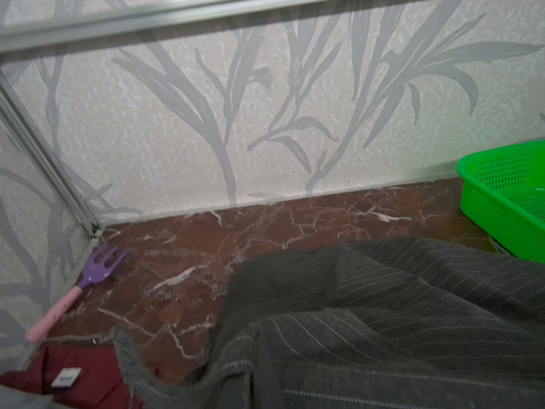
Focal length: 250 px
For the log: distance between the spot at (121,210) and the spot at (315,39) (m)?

Roughly 0.595 m.

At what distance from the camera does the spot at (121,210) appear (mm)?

640 mm.

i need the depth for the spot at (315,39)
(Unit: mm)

It's 483 mm away.

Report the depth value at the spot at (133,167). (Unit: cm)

Close to 57.9 cm.

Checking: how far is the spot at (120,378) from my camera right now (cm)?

Approximately 33.2 cm.

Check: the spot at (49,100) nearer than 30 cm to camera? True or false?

False.

